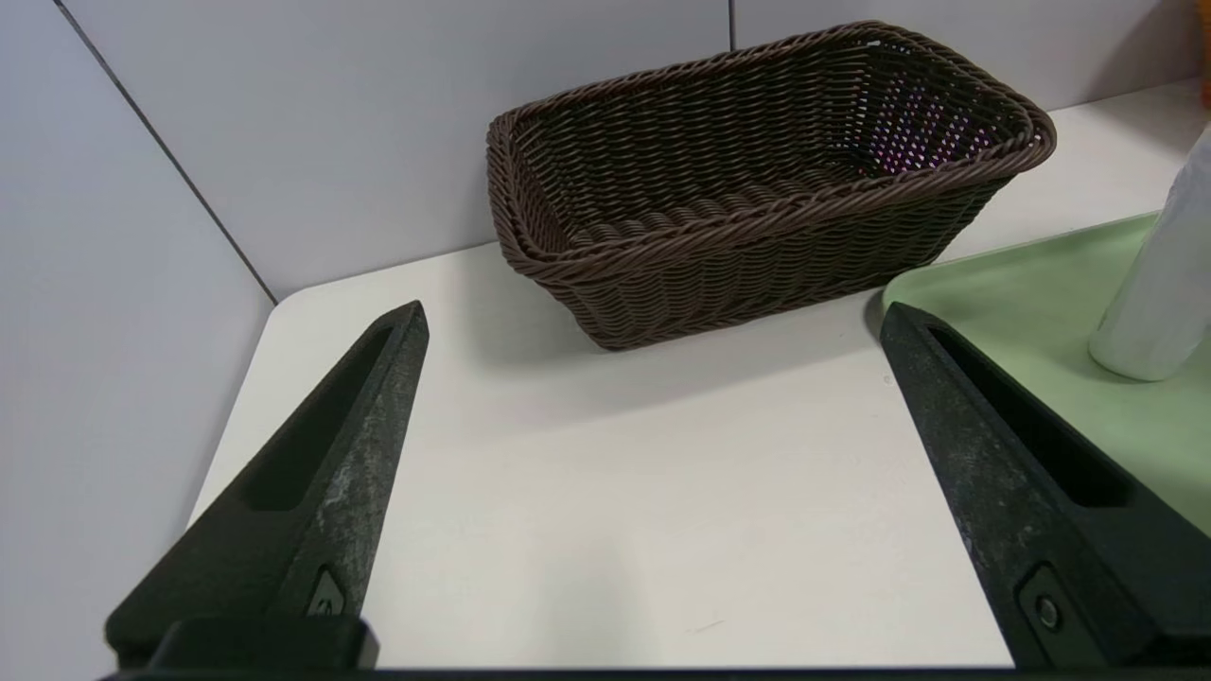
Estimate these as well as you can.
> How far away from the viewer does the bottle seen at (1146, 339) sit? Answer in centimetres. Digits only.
28.7
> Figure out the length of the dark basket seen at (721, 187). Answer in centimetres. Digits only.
29.0
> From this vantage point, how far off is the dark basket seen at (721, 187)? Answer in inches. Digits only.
18.8
